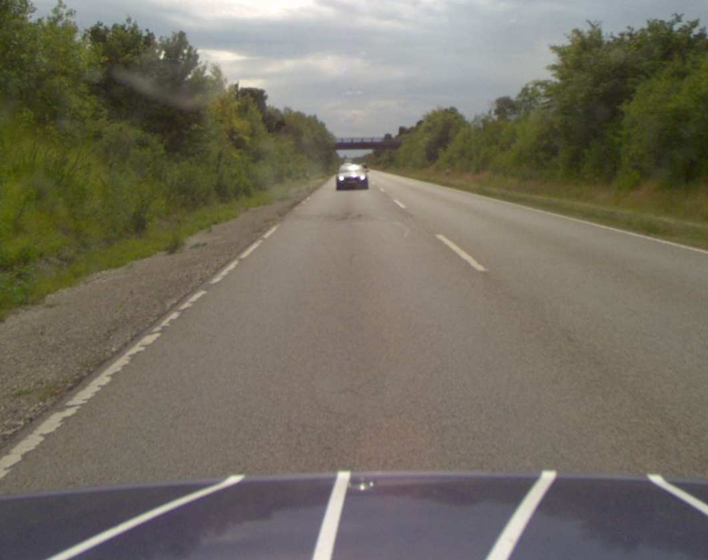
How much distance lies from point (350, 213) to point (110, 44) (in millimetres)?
13441

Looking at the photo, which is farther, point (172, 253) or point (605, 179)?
point (605, 179)

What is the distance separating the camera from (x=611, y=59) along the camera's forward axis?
24248 millimetres

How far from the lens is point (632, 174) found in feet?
68.0

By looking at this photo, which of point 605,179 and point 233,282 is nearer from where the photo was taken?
point 233,282

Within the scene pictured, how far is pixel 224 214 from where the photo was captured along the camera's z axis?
1997 cm

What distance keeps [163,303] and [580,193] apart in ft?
63.6

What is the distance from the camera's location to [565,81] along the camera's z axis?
1126 inches

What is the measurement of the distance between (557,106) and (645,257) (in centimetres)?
2385

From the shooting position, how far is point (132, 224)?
15686 millimetres

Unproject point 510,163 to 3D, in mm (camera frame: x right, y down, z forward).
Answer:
(9576, -7174, 36351)

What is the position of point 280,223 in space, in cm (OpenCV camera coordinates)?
(-203, -162, 1686)

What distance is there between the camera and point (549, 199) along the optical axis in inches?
872

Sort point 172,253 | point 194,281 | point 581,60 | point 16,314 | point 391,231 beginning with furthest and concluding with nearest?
1. point 581,60
2. point 391,231
3. point 172,253
4. point 194,281
5. point 16,314

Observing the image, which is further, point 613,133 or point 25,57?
point 613,133

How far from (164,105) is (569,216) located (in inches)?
700

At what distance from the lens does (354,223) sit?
16.3 meters

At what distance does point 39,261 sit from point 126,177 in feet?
18.0

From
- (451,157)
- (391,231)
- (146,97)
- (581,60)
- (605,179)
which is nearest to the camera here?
(391,231)

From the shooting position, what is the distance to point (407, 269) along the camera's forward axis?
9386mm

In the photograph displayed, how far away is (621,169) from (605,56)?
20.3 ft

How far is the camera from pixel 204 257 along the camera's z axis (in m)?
12.3

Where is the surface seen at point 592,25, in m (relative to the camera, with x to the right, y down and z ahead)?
(11.40, -12.04, 27.32)
